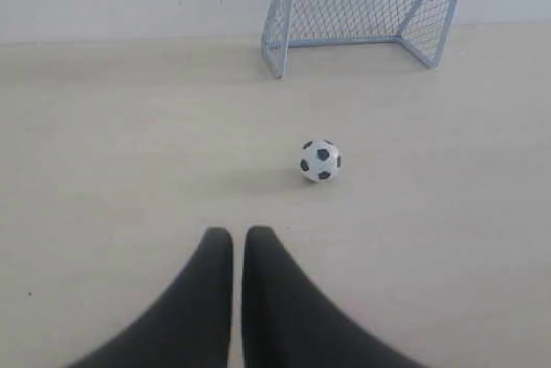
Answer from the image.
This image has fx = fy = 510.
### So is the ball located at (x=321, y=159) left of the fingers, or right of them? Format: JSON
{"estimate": "right"}

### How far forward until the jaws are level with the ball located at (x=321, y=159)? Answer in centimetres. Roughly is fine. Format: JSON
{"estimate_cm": 28}

